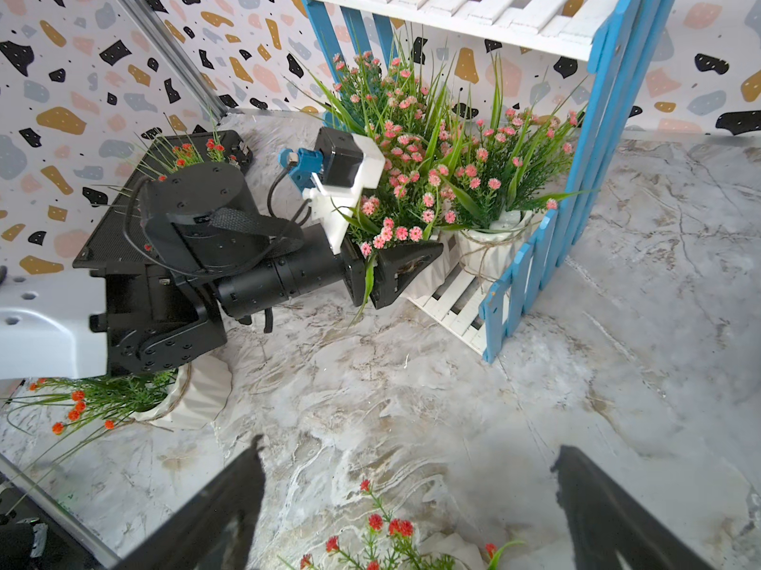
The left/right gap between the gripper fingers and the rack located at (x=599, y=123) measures 0.126 m to the right.
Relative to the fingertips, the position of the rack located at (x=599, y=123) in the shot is higher.
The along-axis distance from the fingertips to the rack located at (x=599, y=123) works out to 0.179 m.
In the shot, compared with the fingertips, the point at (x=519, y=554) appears lower.
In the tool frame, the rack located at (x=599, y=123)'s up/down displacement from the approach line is 0.081 m up.
